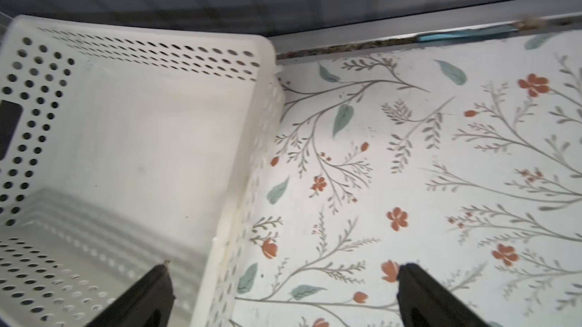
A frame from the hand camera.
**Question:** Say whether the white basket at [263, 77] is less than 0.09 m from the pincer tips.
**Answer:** no

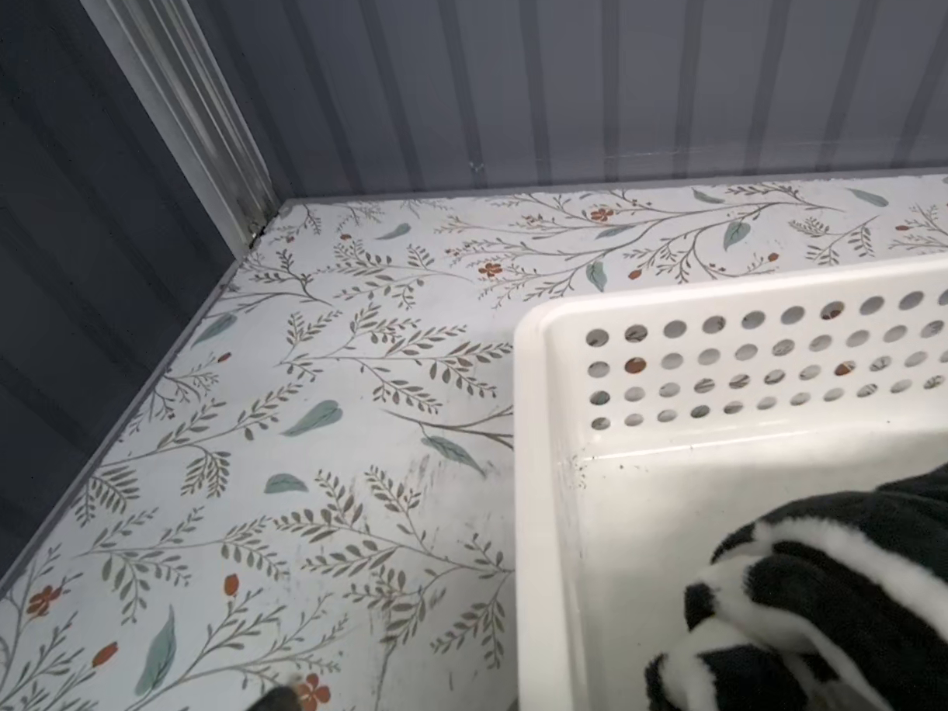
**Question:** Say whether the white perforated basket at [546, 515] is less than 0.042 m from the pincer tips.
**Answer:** no

